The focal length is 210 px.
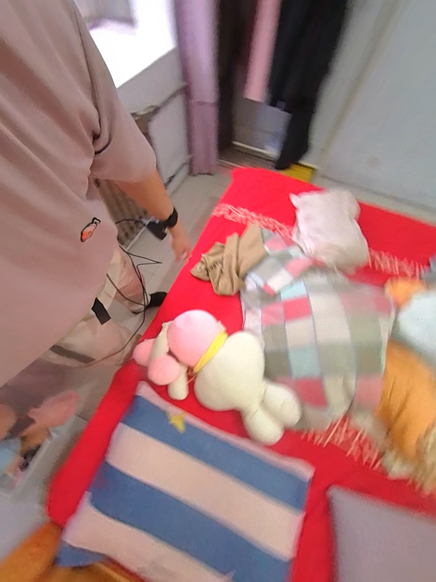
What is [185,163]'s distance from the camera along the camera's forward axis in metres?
1.88

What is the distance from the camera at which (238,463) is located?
2.359ft

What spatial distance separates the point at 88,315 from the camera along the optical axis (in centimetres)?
63.4

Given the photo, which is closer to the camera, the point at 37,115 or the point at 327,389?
the point at 37,115

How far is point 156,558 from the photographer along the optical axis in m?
0.58

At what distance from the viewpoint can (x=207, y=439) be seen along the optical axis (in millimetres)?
749

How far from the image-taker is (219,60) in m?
1.37

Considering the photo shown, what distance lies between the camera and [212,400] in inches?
31.91

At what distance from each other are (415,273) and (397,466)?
104.3 cm

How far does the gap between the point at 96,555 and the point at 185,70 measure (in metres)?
2.31

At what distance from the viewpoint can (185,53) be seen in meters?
1.25

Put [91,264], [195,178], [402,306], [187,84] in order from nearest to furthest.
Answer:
[91,264], [402,306], [187,84], [195,178]

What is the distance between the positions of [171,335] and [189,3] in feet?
5.50

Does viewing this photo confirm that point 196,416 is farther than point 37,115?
Yes

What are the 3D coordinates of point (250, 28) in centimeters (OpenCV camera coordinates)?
(16.2, -132.2, 103.4)

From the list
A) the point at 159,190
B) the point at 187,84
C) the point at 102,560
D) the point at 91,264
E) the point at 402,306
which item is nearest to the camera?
the point at 91,264

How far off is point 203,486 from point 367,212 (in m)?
1.75

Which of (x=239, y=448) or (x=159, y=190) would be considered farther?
(x=239, y=448)

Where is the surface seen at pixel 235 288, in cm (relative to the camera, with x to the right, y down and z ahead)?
(8.9, -1.3, 104.4)

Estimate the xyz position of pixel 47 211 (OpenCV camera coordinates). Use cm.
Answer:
(-17.2, -8.0, 20.6)

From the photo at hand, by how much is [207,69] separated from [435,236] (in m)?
1.82

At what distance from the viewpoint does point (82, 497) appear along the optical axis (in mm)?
650

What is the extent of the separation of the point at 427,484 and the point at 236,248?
1.21m
